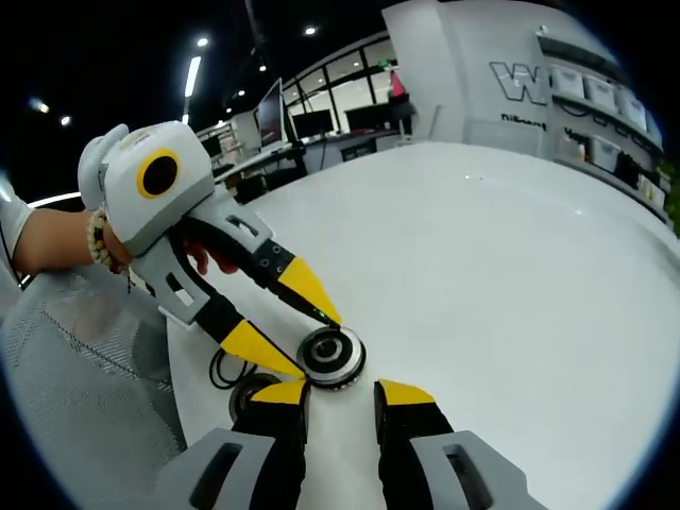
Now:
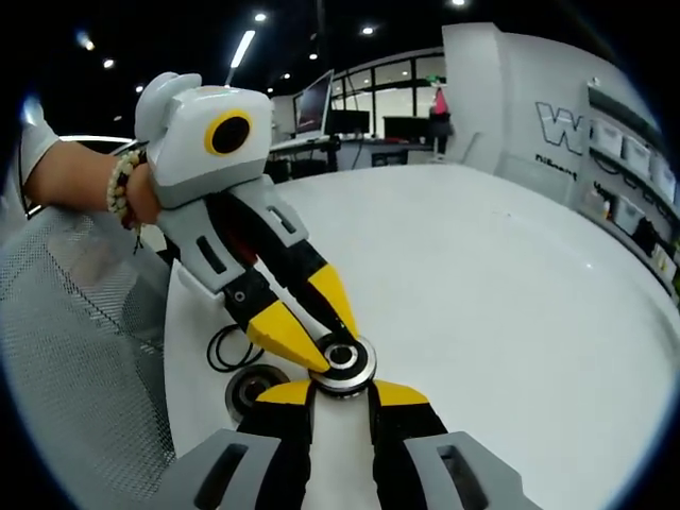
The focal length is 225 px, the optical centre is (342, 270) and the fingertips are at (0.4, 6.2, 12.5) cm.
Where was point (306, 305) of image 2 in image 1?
[288, 300]
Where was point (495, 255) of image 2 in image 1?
[473, 221]
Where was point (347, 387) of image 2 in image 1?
[337, 378]
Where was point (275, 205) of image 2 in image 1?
[234, 213]
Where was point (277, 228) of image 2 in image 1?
[240, 236]
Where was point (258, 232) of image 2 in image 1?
[226, 244]
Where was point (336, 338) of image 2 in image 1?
[319, 333]
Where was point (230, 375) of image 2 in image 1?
[231, 390]
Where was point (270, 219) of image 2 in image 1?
[231, 229]
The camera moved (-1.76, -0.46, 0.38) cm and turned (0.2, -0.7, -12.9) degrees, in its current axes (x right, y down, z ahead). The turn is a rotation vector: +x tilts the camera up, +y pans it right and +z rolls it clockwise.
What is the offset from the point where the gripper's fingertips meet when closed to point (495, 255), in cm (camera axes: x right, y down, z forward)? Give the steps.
Match in image 1: (473, 221)
Lens distortion: too large to triangulate
Depth ~ 24.7 cm
Right of the camera ~ 20.1 cm
Down from the camera ~ -2.0 cm
Offset = (right, down, depth) - fingertips = (20.1, -2.0, 24.7) - (0.4, 6.2, 12.5) = (19.7, -8.2, 12.2) cm
Would closing now pinch that exact spot? no
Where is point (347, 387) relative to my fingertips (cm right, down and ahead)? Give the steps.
Match in image 1: (337, 378)
Lens distortion: too large to triangulate
Depth ~ 11.1 cm
Right of the camera ~ 0.3 cm
Down from the camera ~ 6.4 cm
Offset = (right, down, depth) - fingertips = (0.3, 6.4, 11.1) - (0.4, 6.2, 12.5) = (-0.1, 0.2, -1.4) cm
Would closing now pinch that exact spot? yes
